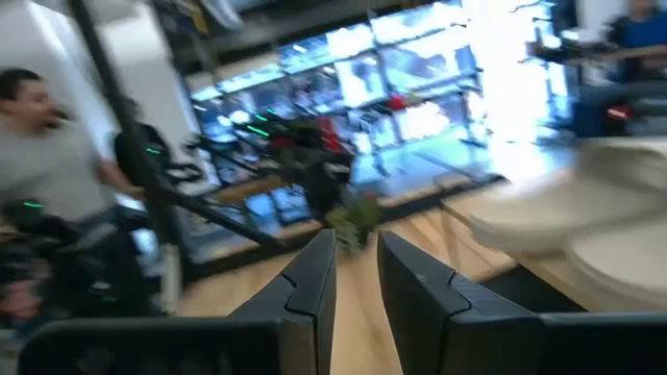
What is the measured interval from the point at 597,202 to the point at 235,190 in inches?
66.35

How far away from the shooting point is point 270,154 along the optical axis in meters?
0.645

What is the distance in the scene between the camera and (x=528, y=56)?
3420mm

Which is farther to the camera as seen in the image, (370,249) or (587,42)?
(587,42)

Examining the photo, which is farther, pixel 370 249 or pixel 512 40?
pixel 512 40

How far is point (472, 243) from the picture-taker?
2.031 feet

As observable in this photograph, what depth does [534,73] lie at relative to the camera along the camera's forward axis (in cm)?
351.0

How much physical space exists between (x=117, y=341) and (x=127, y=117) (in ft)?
2.563

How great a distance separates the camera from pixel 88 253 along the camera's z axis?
78.3 cm

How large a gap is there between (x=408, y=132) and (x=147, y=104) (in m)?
2.771

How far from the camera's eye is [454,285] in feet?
0.228

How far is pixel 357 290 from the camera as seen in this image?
572 mm

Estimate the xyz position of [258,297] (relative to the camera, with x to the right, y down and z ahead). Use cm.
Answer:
(-1.4, 2.0, 6.3)

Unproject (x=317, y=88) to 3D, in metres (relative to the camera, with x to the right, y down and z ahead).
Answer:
(-0.167, -1.121, 3.774)

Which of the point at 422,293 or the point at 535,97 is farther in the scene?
the point at 535,97

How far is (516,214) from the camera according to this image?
293 millimetres

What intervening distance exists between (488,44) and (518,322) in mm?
4216

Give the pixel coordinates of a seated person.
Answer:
(43, 135)
